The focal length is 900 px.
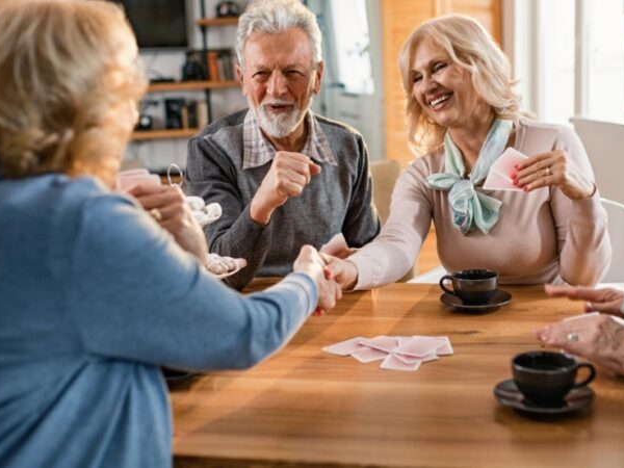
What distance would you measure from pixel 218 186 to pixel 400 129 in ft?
11.6

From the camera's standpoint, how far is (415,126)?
261 centimetres

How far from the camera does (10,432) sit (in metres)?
1.15

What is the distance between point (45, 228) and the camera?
1087 mm

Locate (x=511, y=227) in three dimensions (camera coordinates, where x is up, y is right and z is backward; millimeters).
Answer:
(18, 525, -2357)

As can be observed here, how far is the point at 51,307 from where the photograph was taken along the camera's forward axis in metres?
1.11

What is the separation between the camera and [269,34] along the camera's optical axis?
8.64 feet

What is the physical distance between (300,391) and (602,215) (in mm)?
1063

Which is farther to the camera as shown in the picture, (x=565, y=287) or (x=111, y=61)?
(x=565, y=287)

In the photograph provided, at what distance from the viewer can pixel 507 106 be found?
243cm

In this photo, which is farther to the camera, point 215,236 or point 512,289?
point 215,236

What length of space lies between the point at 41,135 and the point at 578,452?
0.82 meters

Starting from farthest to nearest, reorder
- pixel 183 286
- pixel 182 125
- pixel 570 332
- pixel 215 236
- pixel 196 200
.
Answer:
pixel 182 125
pixel 215 236
pixel 196 200
pixel 570 332
pixel 183 286

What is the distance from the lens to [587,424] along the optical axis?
1308mm

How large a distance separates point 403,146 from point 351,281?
13.3ft

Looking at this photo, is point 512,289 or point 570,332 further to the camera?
point 512,289

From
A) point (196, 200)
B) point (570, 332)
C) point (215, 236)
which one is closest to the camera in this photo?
point (570, 332)

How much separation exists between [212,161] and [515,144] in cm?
88

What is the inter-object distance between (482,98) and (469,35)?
177 mm

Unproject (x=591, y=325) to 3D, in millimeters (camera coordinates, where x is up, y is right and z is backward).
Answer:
(-156, 479, -1527)

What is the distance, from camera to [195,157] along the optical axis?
8.74ft

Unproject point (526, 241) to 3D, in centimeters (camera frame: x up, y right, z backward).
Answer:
(-2, 56, -235)

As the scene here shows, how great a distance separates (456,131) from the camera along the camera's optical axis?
2.47m
